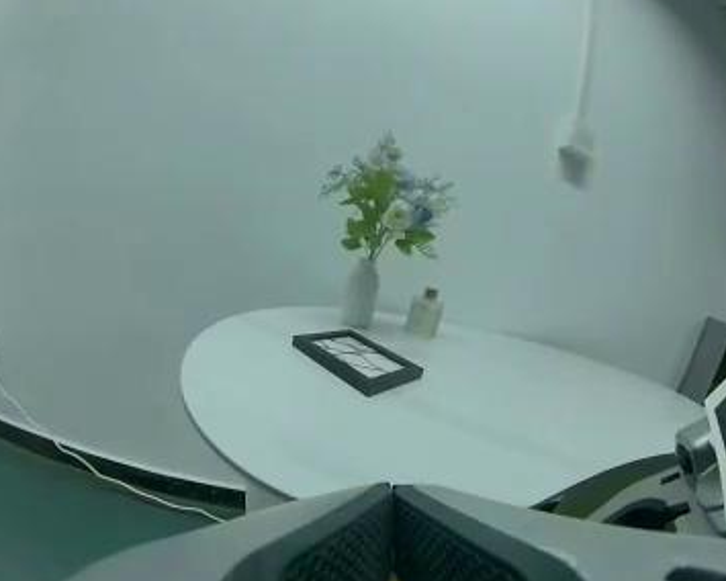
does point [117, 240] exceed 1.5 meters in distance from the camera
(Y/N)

N

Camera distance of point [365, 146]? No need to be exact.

roughly 0.70 meters

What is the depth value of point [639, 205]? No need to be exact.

roughly 0.77 meters

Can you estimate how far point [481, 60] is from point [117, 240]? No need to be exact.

roughly 1.02 meters

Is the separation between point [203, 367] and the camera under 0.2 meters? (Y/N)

N

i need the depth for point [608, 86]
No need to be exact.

roughly 0.70 meters

